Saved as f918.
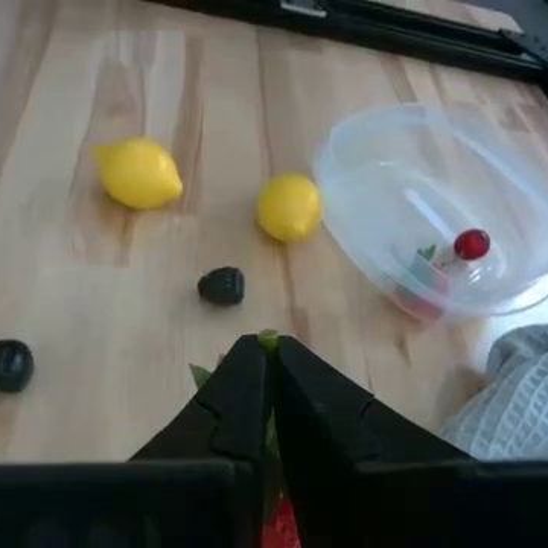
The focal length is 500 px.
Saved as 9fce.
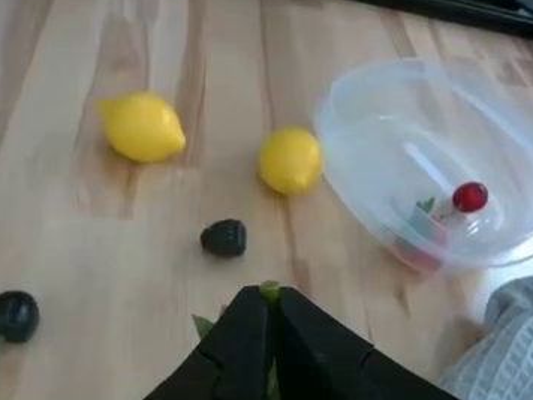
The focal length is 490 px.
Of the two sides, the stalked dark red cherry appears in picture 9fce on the left.
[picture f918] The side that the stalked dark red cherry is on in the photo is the left.
